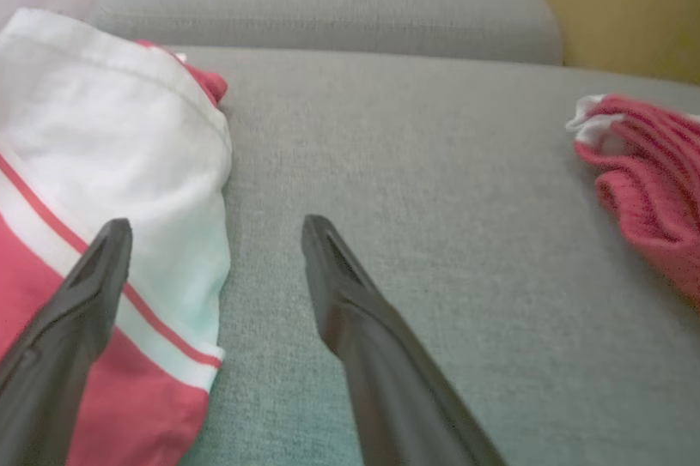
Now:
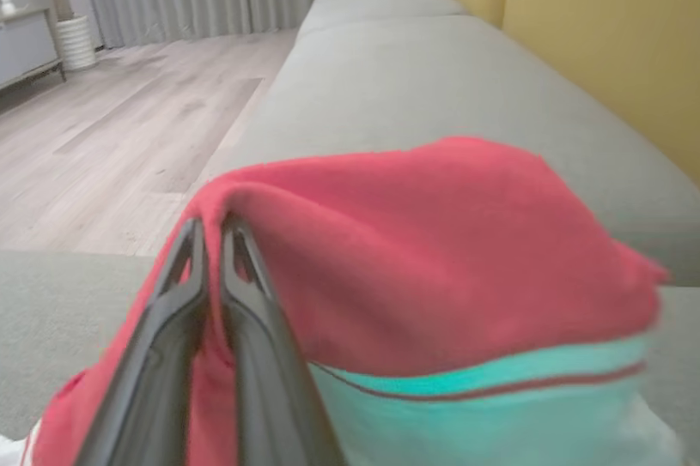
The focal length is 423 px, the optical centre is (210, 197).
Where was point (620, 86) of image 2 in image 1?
out of view
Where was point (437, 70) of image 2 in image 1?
out of view
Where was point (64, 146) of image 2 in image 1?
out of view
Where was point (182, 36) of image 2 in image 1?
out of view
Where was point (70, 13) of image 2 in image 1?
out of view
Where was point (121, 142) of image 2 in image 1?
out of view
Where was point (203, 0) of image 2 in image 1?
out of view
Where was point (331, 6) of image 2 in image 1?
out of view
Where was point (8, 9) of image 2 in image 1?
out of view
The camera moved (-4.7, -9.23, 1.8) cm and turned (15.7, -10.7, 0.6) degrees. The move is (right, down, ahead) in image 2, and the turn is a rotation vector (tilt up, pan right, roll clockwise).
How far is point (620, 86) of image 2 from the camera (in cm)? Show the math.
Match in image 1: out of view, so can't triangulate
Estimated depth ≈ 61.0 cm
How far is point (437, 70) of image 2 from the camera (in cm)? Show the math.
Match in image 1: out of view, so can't triangulate
Estimated depth ≈ 76.5 cm
